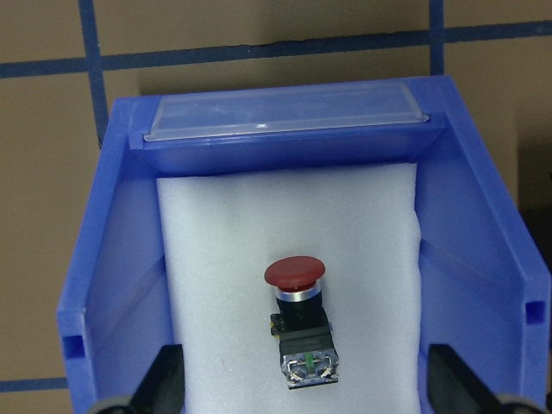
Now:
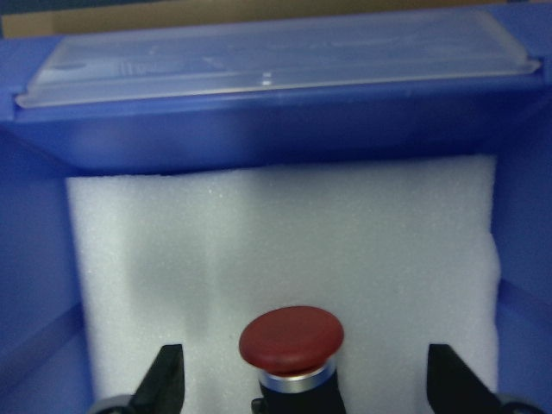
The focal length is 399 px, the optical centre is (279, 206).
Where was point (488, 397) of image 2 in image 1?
on the gripper
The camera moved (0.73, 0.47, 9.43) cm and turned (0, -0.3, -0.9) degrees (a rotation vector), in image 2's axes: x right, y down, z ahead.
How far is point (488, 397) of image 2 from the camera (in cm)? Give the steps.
Match in image 1: it moves with the camera, so can't triangulate
Estimated depth ≈ 11.1 cm
